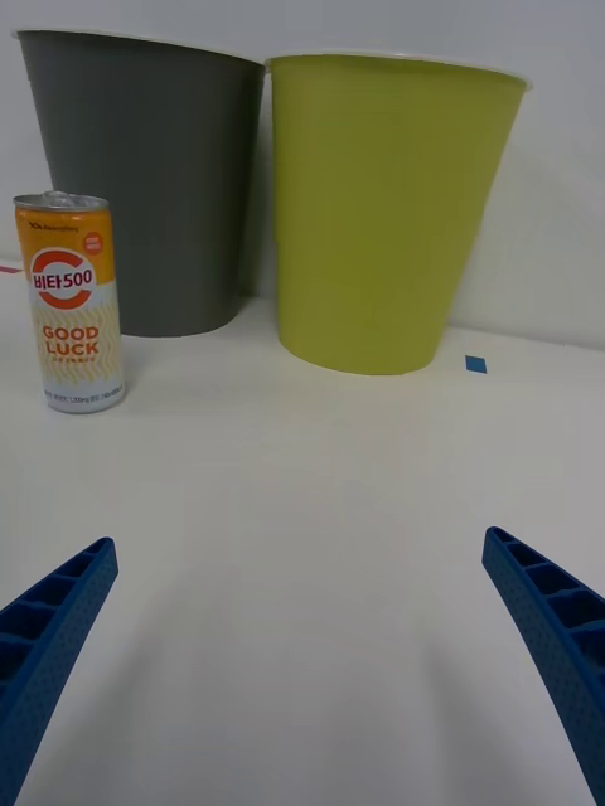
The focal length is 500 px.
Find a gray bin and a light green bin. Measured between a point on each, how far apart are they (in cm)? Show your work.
Gray bin: pixel (173, 153), depth ≈ 38.1 cm
Light green bin: pixel (381, 194), depth ≈ 35.2 cm
Difference across the image ≈ 16.3 cm
Depth difference = 38.1 - 35.2 = 2.9 cm
Straight-line distance = √(difference across the image² + depth difference²) = √(16.3² + 2.9²) = 16.6 cm
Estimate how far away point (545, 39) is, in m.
0.43
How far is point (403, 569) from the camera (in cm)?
24.0
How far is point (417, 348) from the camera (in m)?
0.43
